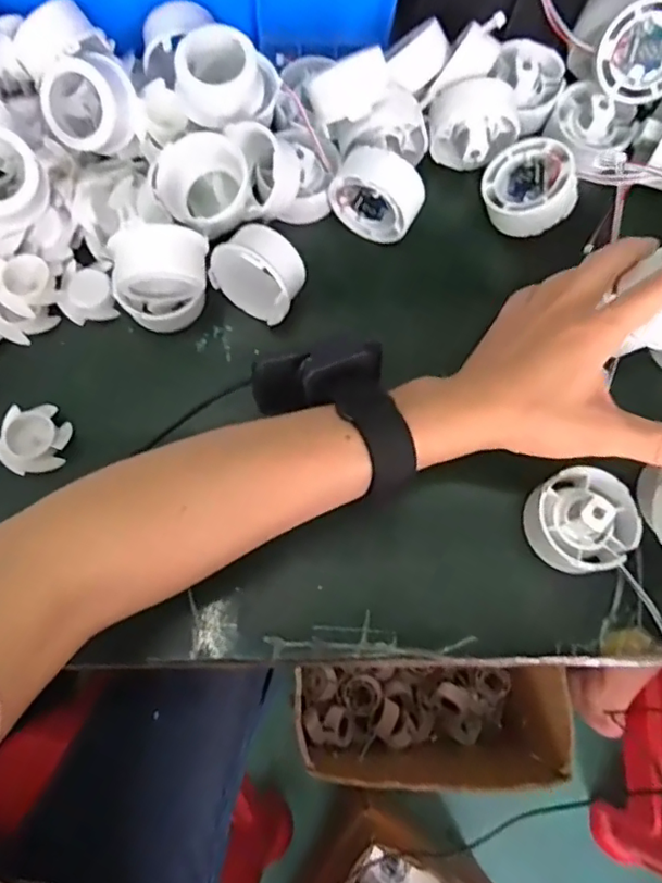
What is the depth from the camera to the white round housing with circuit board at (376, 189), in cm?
37.9
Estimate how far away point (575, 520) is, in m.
0.317
